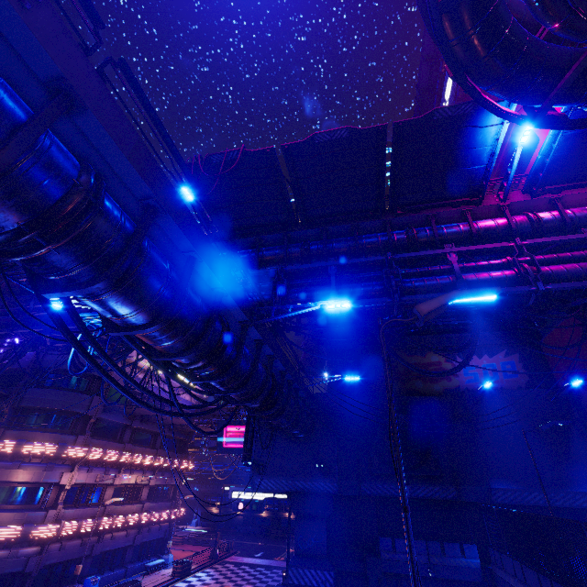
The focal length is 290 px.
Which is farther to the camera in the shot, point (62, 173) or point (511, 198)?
point (511, 198)

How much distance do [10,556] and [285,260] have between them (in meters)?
25.4

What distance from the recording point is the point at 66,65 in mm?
3910

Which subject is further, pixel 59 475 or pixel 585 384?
pixel 59 475

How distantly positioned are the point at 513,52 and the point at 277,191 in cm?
895

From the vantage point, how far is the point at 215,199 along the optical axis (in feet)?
46.5

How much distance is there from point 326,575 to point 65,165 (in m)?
22.5

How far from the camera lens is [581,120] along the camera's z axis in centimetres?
819

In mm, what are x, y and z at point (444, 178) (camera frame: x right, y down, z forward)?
(6518, -4973, 12680)

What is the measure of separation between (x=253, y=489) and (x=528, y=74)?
79.4ft

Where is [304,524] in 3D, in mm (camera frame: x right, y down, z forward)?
(727, 14626, 18609)

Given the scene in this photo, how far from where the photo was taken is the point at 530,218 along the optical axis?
1255 centimetres

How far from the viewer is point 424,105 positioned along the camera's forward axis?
116ft

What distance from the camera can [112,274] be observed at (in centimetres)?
477

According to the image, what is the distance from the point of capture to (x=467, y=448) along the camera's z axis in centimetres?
1834

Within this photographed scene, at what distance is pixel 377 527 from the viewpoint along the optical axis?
18609 mm

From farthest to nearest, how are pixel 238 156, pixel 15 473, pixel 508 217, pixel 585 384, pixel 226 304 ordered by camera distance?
pixel 15 473 → pixel 585 384 → pixel 508 217 → pixel 238 156 → pixel 226 304

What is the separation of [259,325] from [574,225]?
44.4ft

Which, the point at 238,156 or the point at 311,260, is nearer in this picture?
the point at 238,156

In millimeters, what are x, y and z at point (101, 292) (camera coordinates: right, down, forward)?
(-3371, -24, 5148)

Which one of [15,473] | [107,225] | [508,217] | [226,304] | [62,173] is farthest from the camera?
[15,473]

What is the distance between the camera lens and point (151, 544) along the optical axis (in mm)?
30344

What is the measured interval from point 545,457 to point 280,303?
59.0 ft
